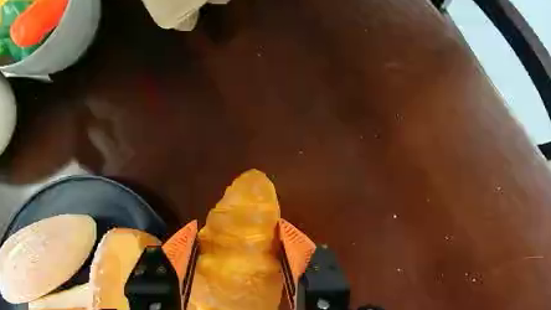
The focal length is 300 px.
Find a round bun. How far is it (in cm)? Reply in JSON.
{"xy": [47, 257], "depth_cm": 27.7}
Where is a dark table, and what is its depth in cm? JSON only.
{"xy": [413, 237], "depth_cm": 23.2}
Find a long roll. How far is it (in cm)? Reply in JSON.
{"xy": [120, 265], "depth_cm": 24.5}
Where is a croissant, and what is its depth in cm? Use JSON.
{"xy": [236, 275], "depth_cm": 17.2}
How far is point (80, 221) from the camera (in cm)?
29.7
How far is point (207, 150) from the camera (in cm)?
29.3
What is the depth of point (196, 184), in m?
0.293
